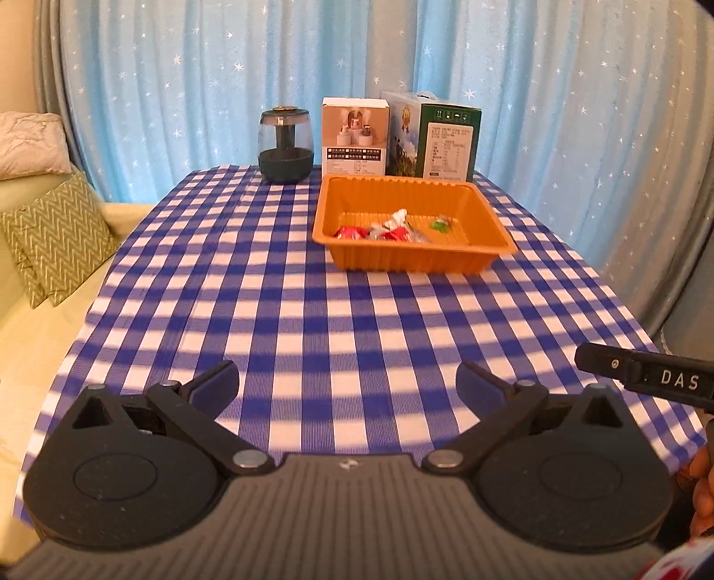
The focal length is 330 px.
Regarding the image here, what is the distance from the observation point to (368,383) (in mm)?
312

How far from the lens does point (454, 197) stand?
1.831 ft

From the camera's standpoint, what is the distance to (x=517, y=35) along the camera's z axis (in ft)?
2.141

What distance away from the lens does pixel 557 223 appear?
91.8 centimetres

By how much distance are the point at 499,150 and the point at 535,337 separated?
0.730m

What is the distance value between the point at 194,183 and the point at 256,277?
0.438 meters

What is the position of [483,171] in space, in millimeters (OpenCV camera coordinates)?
(398, -324, 885)

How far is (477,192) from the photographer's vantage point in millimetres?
530

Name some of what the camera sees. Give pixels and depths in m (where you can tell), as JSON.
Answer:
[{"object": "green carton", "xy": [439, 140], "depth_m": 0.558}, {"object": "orange tray", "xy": [487, 214], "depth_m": 0.482}, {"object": "white box", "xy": [354, 136], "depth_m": 0.621}, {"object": "dark glass jar", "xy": [286, 145]}]

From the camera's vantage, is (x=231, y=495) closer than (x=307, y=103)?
Yes

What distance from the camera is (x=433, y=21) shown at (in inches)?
26.73

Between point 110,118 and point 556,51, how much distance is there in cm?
152.3

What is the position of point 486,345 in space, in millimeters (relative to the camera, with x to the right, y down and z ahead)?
(158, 73, 352)

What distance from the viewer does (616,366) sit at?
0.143 metres

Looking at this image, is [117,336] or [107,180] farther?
[107,180]

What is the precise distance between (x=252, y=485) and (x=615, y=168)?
1.207m

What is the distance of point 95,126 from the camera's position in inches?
37.34

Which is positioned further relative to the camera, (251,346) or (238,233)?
(238,233)
